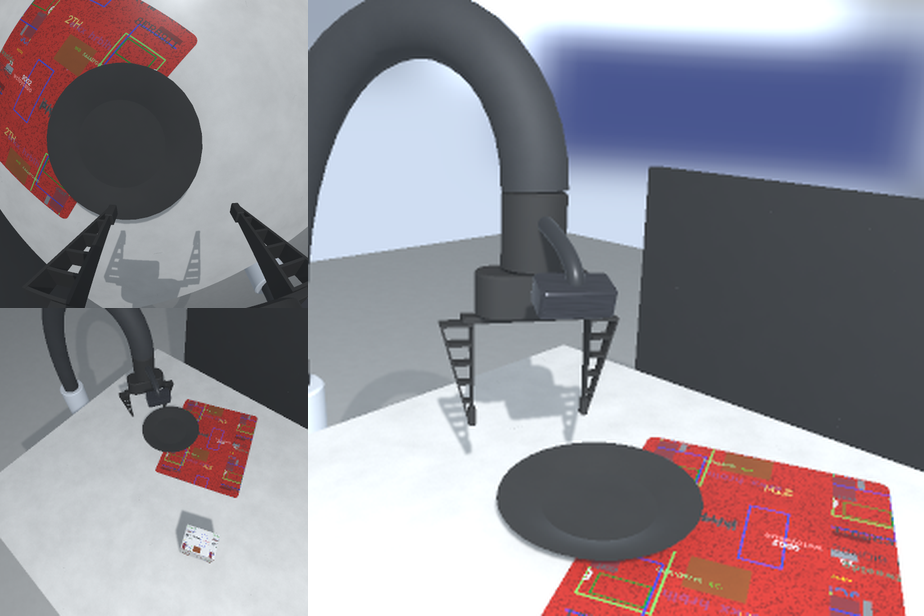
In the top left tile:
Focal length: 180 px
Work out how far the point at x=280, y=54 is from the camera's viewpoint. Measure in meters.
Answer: The camera is 0.178 m from the point at x=280, y=54.
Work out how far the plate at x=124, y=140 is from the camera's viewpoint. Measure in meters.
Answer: The camera is 0.212 m from the plate at x=124, y=140.
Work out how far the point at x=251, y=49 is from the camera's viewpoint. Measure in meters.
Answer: The camera is 0.181 m from the point at x=251, y=49.
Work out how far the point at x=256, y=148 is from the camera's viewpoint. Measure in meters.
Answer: The camera is 0.213 m from the point at x=256, y=148.
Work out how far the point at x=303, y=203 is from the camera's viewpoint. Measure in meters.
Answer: The camera is 0.234 m from the point at x=303, y=203.
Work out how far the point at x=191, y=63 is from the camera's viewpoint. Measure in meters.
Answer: The camera is 0.191 m from the point at x=191, y=63.
